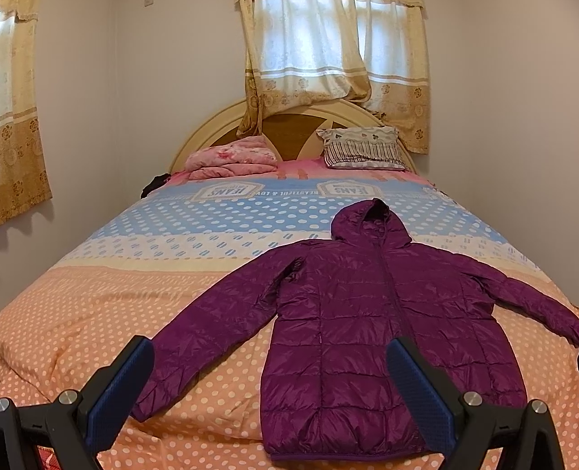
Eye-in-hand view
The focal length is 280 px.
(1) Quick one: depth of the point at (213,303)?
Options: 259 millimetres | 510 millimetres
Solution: 510 millimetres
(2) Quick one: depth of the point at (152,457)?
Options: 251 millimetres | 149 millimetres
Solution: 251 millimetres
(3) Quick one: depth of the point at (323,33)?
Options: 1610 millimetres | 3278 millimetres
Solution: 1610 millimetres
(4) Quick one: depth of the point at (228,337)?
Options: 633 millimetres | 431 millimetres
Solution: 431 millimetres
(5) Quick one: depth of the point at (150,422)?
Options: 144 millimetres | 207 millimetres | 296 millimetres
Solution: 296 millimetres
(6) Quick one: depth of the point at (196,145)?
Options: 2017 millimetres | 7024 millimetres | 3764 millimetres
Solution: 2017 millimetres
